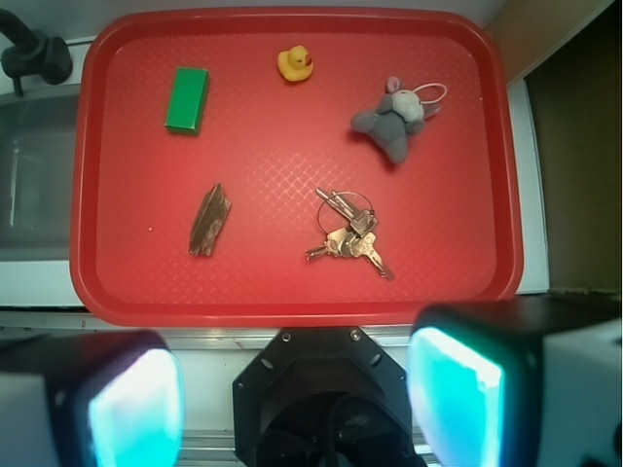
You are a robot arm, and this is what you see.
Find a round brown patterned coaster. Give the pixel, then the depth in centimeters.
no round brown patterned coaster visible
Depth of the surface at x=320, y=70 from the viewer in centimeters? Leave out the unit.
31.3
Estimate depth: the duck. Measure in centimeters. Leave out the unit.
30.3
